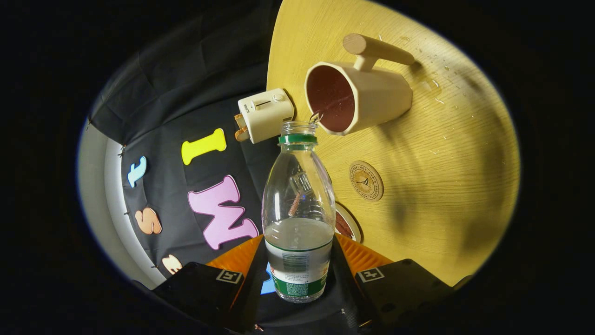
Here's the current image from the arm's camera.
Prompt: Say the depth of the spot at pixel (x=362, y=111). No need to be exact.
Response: Somewhere near 10 centimeters.

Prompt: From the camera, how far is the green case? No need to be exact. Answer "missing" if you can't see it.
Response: missing

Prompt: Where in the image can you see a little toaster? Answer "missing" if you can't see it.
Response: (x=263, y=113)

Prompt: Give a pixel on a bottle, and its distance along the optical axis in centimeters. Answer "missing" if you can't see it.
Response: (x=298, y=209), 10 centimeters

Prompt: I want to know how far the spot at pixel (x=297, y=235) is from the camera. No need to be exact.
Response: The depth is 10 centimeters.

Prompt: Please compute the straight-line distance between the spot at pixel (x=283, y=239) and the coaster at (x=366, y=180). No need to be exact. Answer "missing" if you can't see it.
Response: About 24 centimeters.

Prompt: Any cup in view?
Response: yep

